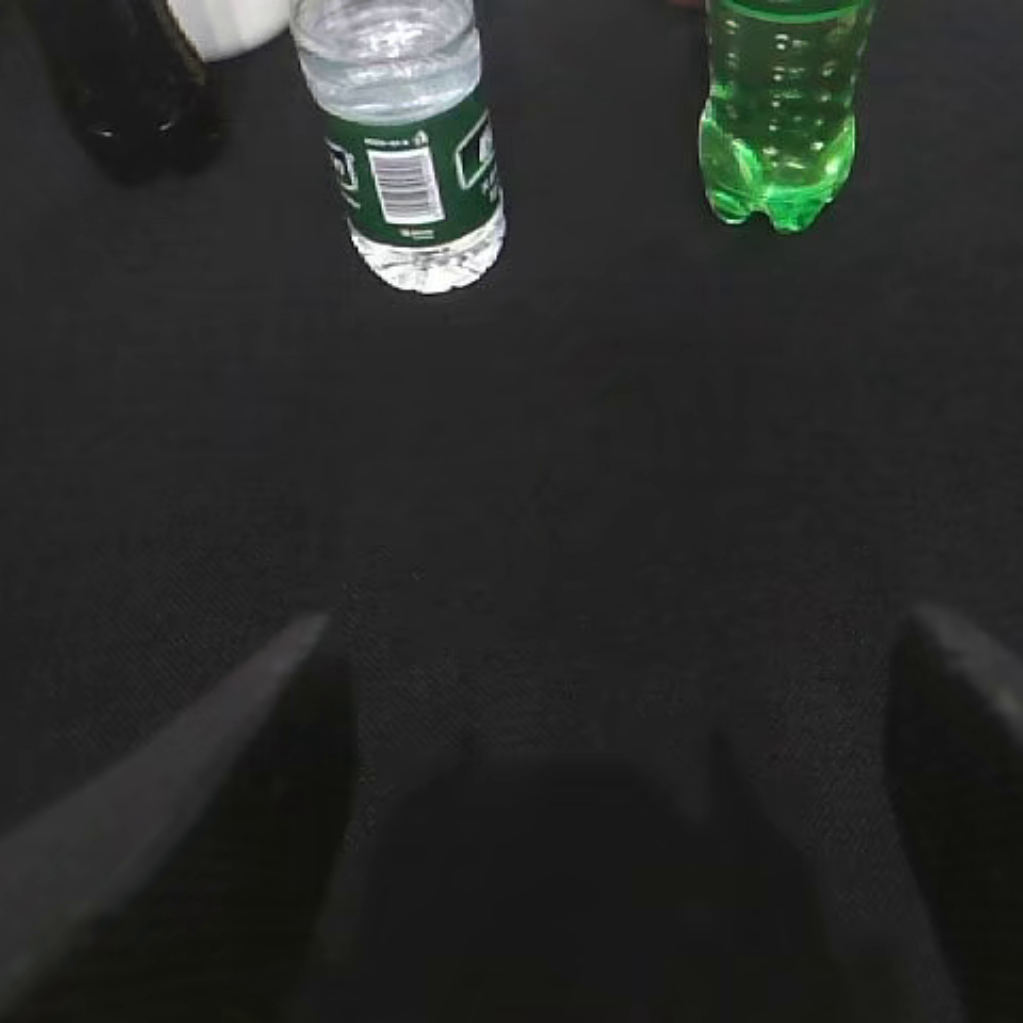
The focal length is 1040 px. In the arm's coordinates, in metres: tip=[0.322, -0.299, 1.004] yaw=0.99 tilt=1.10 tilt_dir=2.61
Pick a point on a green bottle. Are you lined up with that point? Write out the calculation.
Green bottle: pixel (785, 109)
Going straight down, the gripper lands at: (676, 998)
Gap right in the picture ~ 0.052 m
Gap up in the picture ~ 0.271 m
Picture right, in the arm's axes = (cos(yaw), sin(yaw)) = (cos(0.99), sin(0.99)) = (0.549, 0.836)
Picture up, in the arm's axes = (-sin(yaw), cos(yaw)) = (-0.836, 0.549)
Move = gap right * picture right + gap up * picture up = 0.052 * (0.549, 0.836) + 0.271 * (-0.836, 0.549) = (-0.198, 0.192) m
New position = tip + move = (0.322, -0.299) + (-0.198, 0.192) = (0.124, -0.107) m
Length of the move = sqrt((-0.198)**2 + 0.192**2) = 0.276 m
Lined up (within 0.02 m)? 0.276 >= 0.02, so no
